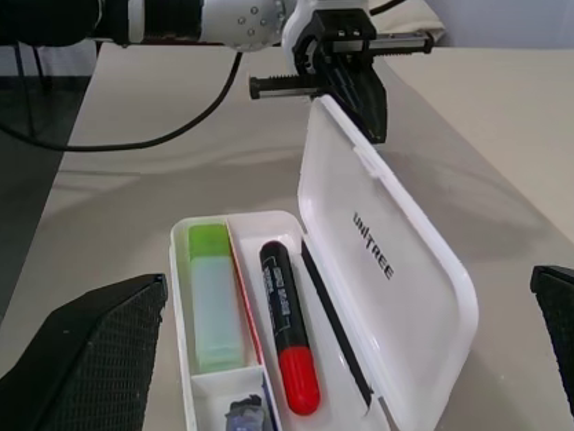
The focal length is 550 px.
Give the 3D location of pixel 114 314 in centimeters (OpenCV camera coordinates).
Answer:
(-2.4, 1.4, 7.7)

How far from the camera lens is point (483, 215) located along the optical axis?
0.45 metres

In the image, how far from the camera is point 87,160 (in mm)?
493

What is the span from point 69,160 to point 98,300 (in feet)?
1.47

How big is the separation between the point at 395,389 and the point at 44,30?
30.9cm

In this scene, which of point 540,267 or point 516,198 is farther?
point 516,198

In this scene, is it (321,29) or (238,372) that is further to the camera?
(321,29)

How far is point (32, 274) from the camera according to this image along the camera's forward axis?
35.6cm

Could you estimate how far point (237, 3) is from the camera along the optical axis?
1.314 ft

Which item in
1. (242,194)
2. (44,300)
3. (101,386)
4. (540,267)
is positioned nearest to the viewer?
(101,386)

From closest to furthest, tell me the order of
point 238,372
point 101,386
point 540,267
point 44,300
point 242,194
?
point 101,386, point 540,267, point 238,372, point 44,300, point 242,194

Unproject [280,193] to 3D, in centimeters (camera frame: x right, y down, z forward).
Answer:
(-0.5, -1.8, 45.6)

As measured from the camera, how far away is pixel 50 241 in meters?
0.39

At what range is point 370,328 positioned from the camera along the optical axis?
286 millimetres

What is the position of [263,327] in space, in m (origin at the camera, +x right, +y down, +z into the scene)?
(-0.013, 0.064, 0.311)

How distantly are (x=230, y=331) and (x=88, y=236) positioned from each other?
15.8cm

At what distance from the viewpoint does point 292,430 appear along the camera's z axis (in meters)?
0.26

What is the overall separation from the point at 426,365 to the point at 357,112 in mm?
171

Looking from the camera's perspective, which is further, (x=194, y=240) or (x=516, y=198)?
(x=516, y=198)

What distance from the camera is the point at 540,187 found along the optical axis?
49.7cm

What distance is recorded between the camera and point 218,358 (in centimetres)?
28.1

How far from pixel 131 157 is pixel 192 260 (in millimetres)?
193

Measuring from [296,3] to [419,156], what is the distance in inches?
8.54
